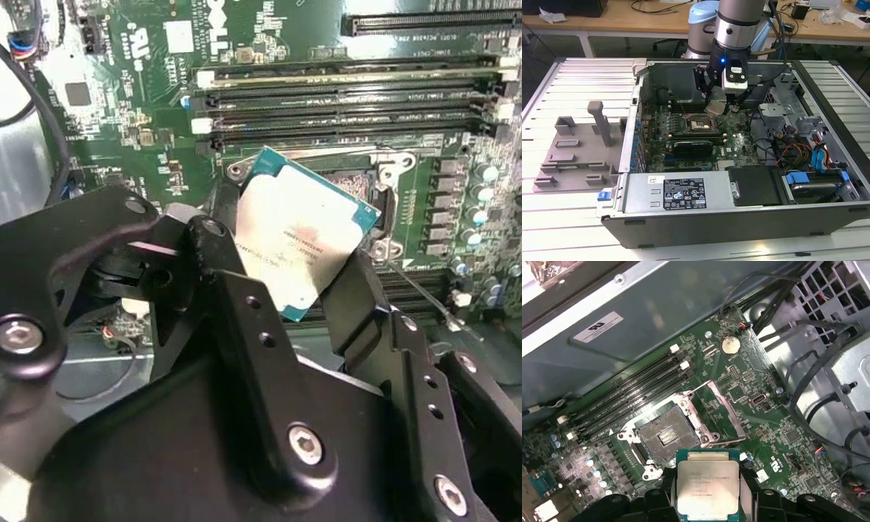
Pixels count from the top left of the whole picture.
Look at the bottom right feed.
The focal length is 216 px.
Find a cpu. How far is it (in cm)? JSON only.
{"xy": [708, 488], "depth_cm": 14.3}
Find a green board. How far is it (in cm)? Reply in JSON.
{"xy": [777, 441], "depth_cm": 24.5}
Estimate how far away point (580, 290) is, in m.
0.095
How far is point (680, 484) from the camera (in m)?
0.143
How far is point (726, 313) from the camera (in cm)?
23.9
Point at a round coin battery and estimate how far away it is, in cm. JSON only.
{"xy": [728, 343], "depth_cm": 23.6}
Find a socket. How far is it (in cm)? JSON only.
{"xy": [666, 436], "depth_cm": 24.8}
